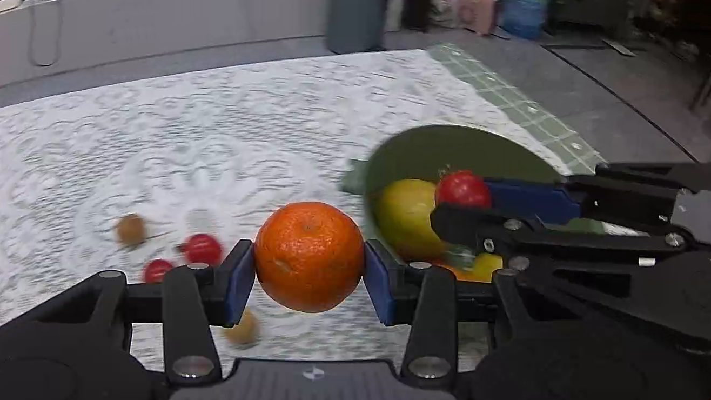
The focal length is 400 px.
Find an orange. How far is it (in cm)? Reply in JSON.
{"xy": [309, 252], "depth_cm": 13.3}
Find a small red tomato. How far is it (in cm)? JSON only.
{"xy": [465, 188], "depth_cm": 17.7}
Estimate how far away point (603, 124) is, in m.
1.433
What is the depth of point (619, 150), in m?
1.290
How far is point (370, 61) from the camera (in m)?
0.646
